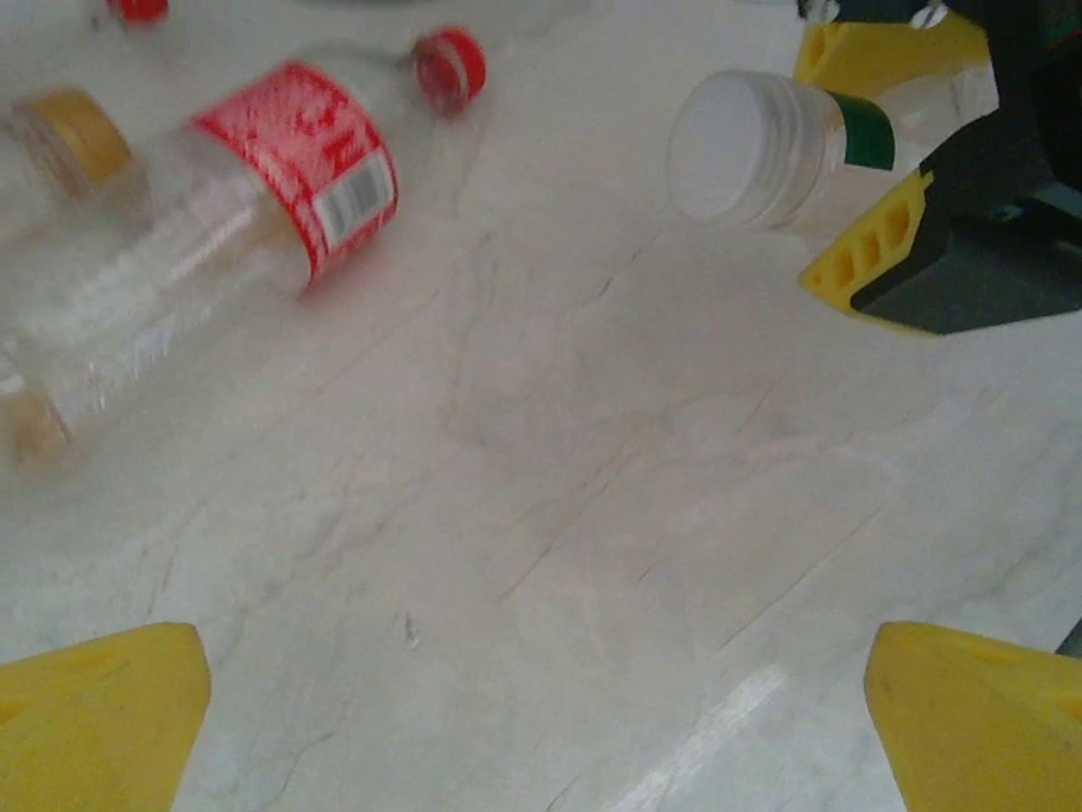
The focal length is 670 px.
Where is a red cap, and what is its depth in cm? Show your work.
Position in the image: (452, 71)
Edges: (428, 34), (471, 98)
Size in pixels = √((471 - 428)² + (98 - 34)²) = 77 px
True size ≈ 3.0 cm
Depth = focal length · true size / size in pixels = 670 · 3.0 / 77 = 26.1 cm
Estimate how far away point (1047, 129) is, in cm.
12.7
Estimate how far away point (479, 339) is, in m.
0.263
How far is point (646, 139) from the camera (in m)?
0.321
